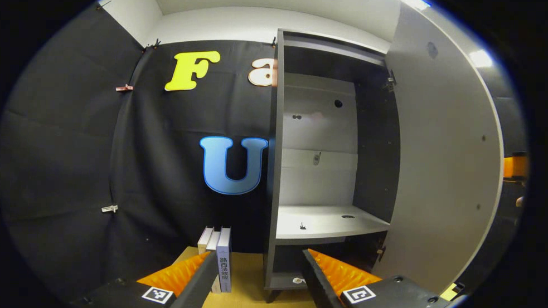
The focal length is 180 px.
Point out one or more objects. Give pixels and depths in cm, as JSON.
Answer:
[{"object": "cabinet", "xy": [318, 156], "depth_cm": 68.6}]

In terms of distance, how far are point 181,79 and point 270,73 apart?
18.94 inches

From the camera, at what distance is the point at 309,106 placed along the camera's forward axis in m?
0.711

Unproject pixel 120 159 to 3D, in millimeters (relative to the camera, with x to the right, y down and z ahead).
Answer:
(-771, 7, 657)

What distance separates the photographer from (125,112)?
0.673 metres

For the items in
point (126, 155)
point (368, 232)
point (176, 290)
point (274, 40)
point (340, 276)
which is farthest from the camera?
point (274, 40)

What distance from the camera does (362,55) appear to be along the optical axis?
45.7cm

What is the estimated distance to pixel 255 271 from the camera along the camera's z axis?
59.7 cm

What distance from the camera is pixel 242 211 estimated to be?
31.31 inches

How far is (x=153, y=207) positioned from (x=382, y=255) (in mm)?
1017

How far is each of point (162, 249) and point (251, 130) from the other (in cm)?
88.3

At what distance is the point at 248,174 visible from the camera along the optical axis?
0.813 metres

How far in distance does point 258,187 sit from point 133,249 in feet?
2.811

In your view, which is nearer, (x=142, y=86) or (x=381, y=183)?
(x=381, y=183)

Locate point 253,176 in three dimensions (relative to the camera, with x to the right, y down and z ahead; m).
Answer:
(-0.093, 0.117, 0.816)

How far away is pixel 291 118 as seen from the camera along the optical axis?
698 millimetres

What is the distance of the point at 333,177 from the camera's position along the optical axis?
691mm

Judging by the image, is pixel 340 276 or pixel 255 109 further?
pixel 255 109
